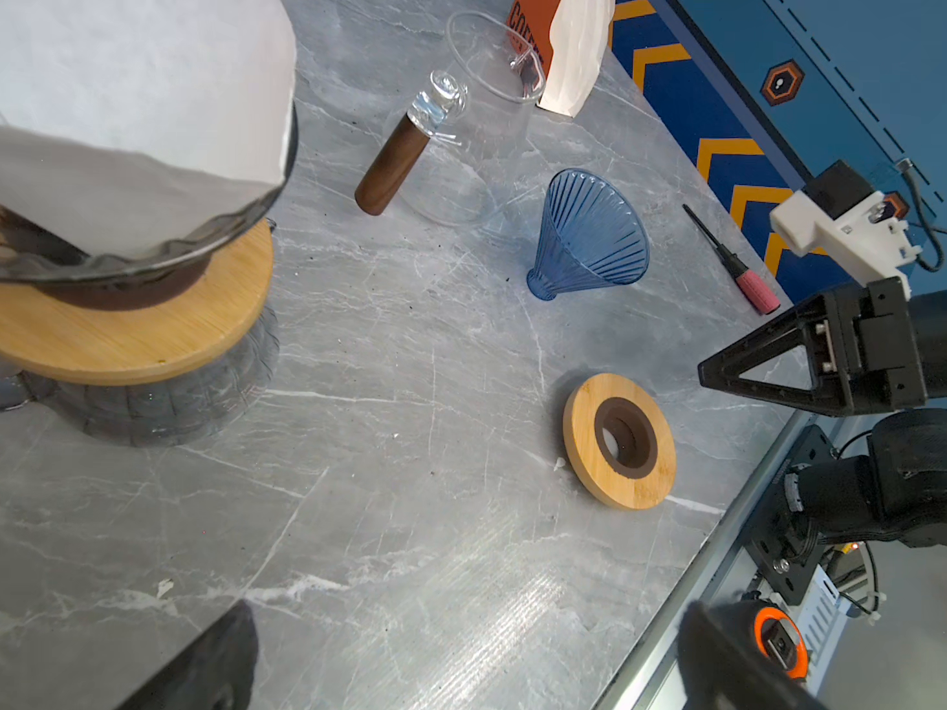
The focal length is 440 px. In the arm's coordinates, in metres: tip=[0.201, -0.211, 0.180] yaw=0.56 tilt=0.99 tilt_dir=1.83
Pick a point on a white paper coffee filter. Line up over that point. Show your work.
White paper coffee filter: at (102, 100)
Going straight down, the gripper lands at: (335, 619)
Error right in the picture ≈ -0.109 m
Error up in the picture ≈ 0.132 m
Picture right, in the arm's axes = (cos(yaw), sin(yaw)) = (cos(0.56), sin(0.56)) = (0.847, 0.531)
Picture up, in the arm's axes = (-sin(yaw), cos(yaw)) = (-0.531, 0.847)
Move = error right × picture right + error up × picture up = -0.109 × (0.847, 0.531) + 0.132 × (-0.531, 0.847) = (-0.162, 0.054) m
New position = tip + move = (0.201, -0.211) + (-0.162, 0.054) = (0.039, -0.157) m
Distance to move = √((-0.162)² + 0.054²) = 0.171 m
Lined up before moving (within 0.02 m)? 0.171 ≥ 0.02, so no
